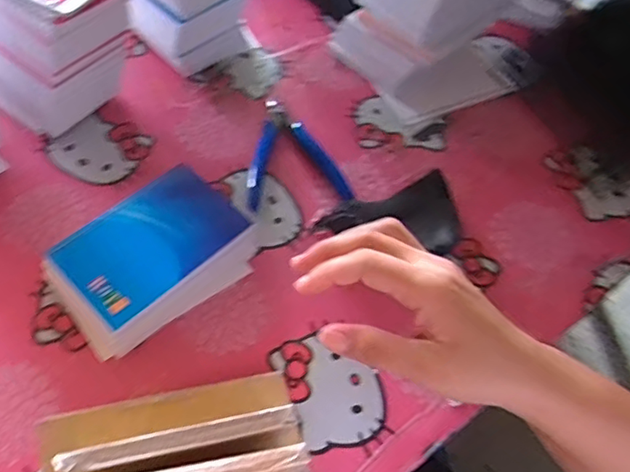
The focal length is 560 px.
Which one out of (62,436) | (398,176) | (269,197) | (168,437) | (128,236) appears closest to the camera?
(168,437)

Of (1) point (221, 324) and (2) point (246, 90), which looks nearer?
(1) point (221, 324)

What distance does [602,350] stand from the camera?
1456 millimetres

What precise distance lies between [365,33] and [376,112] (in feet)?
0.235

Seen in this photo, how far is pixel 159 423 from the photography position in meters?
0.340

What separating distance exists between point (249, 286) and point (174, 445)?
0.162m

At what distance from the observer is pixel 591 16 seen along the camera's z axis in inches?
27.12

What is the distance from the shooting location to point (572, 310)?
1.578ft

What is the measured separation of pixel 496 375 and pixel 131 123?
0.349 m

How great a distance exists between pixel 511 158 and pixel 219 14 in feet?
0.954

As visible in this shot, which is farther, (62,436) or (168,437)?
(62,436)

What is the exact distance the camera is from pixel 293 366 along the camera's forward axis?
39.4 cm

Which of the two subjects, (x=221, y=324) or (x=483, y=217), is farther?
(x=483, y=217)

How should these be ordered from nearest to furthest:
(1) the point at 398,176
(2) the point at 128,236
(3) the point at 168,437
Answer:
1. (3) the point at 168,437
2. (2) the point at 128,236
3. (1) the point at 398,176

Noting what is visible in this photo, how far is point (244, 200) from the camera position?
18.00 inches

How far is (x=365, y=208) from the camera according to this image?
0.468 metres

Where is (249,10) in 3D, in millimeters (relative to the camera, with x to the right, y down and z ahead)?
(-71, -234, 590)

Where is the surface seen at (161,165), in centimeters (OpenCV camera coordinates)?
(-12.9, -6.0, 45.9)

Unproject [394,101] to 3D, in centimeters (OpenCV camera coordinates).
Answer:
(6.9, -12.5, 55.6)

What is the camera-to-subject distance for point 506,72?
0.612 m

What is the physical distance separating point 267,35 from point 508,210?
29.0cm

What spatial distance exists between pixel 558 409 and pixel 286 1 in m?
0.463

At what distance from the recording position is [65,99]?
42.2 centimetres
